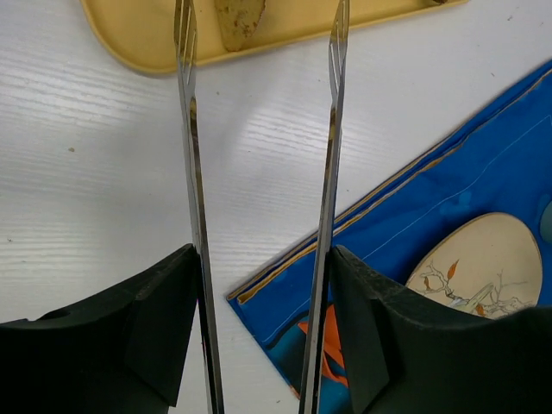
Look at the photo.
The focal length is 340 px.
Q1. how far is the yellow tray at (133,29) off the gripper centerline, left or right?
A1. Around 3 inches left.

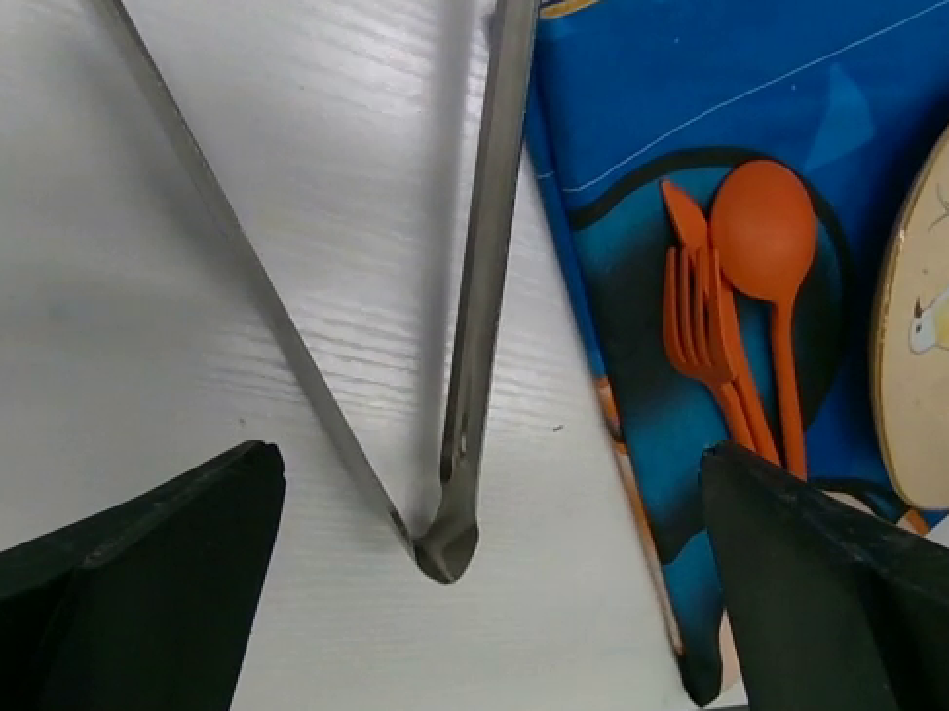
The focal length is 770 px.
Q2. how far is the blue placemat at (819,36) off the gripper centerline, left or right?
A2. Around 4 inches right.

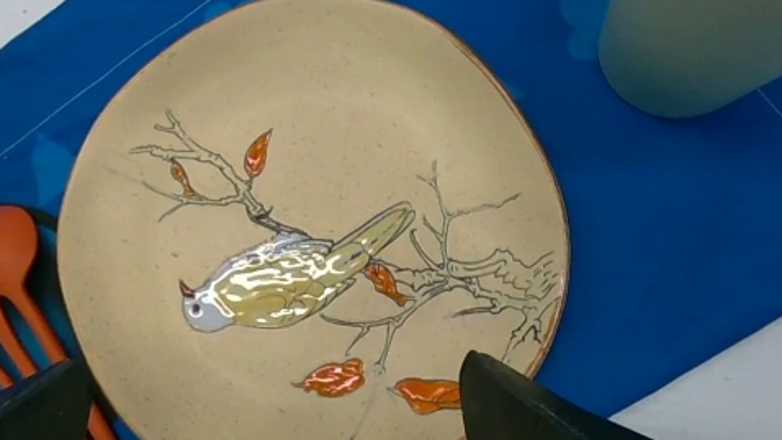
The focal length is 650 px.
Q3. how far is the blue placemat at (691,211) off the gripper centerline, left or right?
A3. Around 6 inches right.

